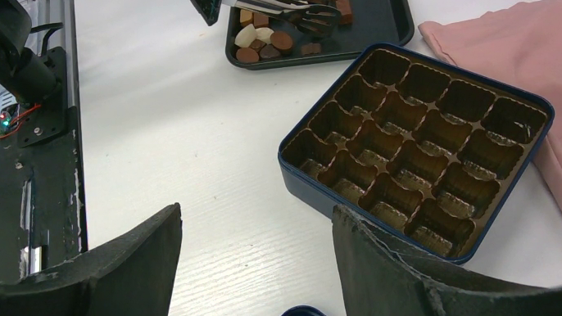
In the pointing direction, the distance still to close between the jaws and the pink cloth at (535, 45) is 0.255 m.
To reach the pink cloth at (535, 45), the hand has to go right.
